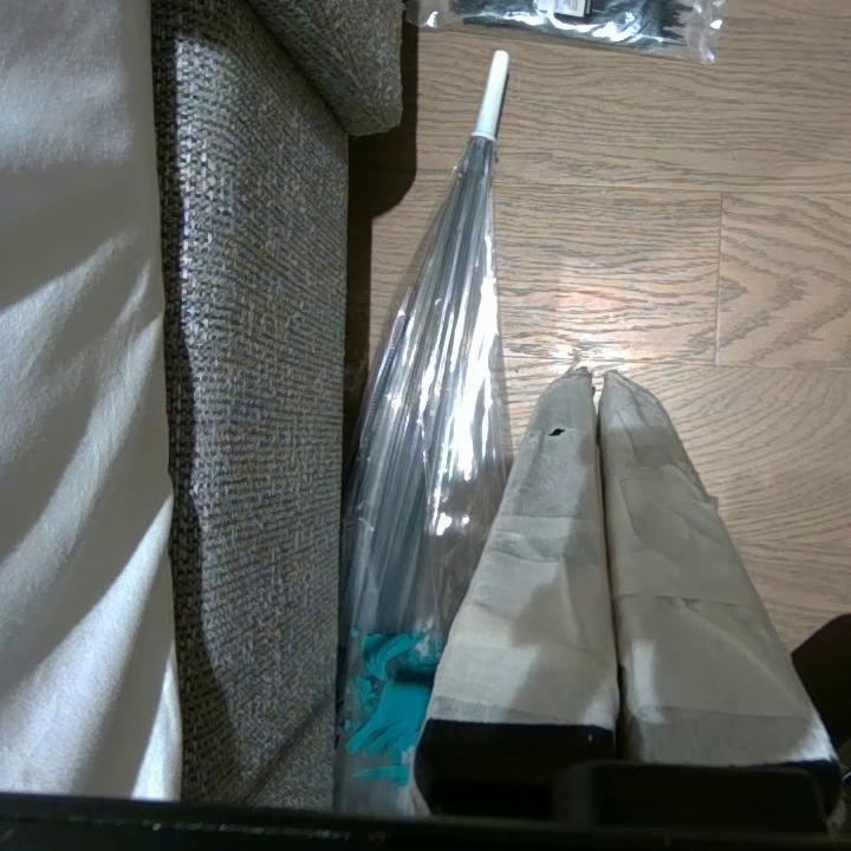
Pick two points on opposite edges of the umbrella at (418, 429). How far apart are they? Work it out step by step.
True span ≈ 10.3 cm
Edge pixels: (361, 419), (502, 446)
Apparent span = √((502 - 361)² + (446 - 419)²) = 144 px
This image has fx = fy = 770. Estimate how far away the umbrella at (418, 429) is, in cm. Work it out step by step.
Distance = focal length · true span / apparent span = 770 · 10.3 / 144 = 55.1 cm
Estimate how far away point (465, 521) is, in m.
0.515
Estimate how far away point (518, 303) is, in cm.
58.9
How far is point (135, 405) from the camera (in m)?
0.236
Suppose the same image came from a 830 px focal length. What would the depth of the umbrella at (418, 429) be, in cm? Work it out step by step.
Distance = focal length · true span / apparent span = 830 · 10.3 / 144 = 59.4 cm
